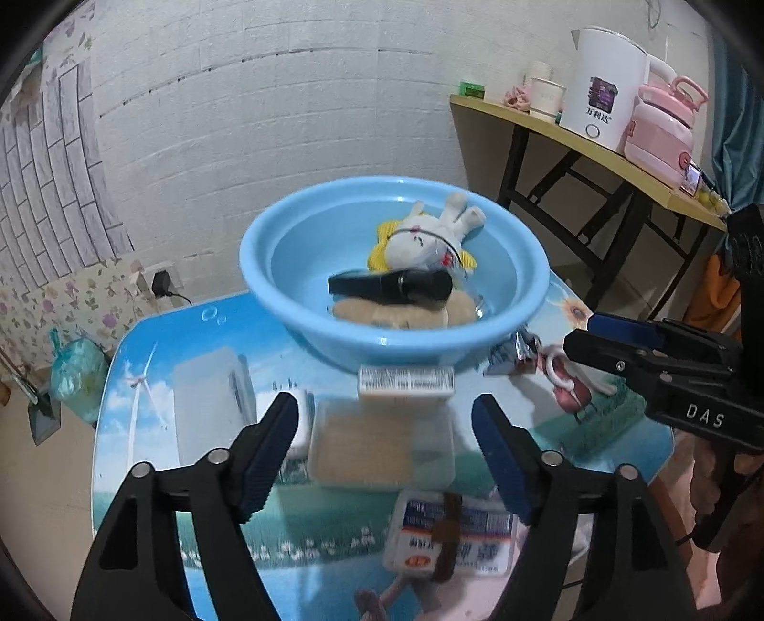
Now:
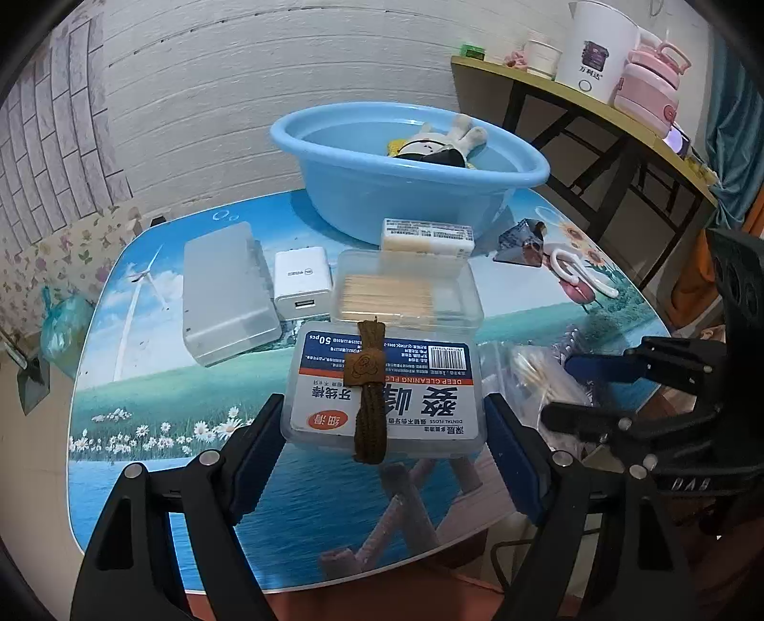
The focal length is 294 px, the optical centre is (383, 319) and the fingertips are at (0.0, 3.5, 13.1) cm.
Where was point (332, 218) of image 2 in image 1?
[314, 342]
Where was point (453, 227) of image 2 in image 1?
[434, 371]
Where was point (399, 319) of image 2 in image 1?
[375, 470]
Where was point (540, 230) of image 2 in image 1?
[534, 342]
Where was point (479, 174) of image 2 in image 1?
[457, 338]
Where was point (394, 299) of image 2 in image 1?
[371, 448]
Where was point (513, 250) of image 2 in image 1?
[505, 364]
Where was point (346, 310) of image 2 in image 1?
[323, 463]
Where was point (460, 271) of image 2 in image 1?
[439, 414]
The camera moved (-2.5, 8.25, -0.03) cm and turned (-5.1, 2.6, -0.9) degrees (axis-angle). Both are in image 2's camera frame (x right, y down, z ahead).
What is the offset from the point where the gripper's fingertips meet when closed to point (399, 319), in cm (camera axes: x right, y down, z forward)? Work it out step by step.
In image 1: (375, 470)
Lens distortion: too large to triangulate
Depth by eye: about 18.7 cm
Right of the camera = (x - centre x) * depth / focal length = (399 - 383) * 18.7 / 294 = 1.0 cm
Down from the camera = (y - centre y) * depth / focal length = (319 - 319) * 18.7 / 294 = 0.0 cm
Offset = (right, down, depth) - fingertips = (1.0, 0.0, 18.7) - (0.0, 3.5, 13.1) = (1.0, -3.5, 5.6) cm
Between the fingers? no
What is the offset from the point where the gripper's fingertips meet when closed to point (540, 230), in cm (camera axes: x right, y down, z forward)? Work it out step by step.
In image 1: (534, 342)
Lens distortion: too large to triangulate
Depth by eye: about 22.7 cm
Right of the camera: about 14.0 cm
Down from the camera: about -7.9 cm
Offset = (right, down, depth) - fingertips = (14.0, -7.9, 22.7) - (0.0, 3.5, 13.1) = (14.0, -11.4, 9.6) cm
Between the fingers? no
